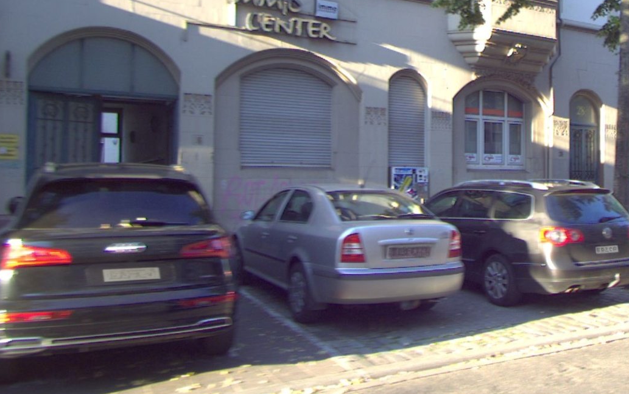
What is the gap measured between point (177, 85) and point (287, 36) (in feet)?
7.63

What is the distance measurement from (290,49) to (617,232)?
25.2ft

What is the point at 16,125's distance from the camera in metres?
10.7

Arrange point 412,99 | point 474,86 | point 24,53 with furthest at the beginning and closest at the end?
1. point 474,86
2. point 412,99
3. point 24,53

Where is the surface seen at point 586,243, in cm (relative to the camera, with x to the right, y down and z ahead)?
(312, 53, 655)

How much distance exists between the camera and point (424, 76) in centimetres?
1337

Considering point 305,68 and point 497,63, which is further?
point 497,63

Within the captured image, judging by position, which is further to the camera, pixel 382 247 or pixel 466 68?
pixel 466 68

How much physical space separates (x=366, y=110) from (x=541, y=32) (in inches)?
189

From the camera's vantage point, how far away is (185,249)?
4.88 metres

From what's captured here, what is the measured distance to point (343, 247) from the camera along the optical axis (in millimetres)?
5920

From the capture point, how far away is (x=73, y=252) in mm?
4525

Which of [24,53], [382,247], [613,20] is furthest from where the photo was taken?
[24,53]

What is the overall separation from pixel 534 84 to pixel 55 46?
34.9 ft

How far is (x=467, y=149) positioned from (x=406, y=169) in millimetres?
2282

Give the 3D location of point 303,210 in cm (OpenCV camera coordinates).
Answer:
(-11, 14, 731)

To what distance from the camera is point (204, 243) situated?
5.03 meters

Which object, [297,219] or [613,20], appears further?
[613,20]

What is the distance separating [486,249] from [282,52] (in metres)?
6.53

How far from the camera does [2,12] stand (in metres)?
10.5

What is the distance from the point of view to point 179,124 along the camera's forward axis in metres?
11.5

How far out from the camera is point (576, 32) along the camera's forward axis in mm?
15049

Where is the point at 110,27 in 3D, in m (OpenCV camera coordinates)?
(-3.53, -2.87, 11.12)
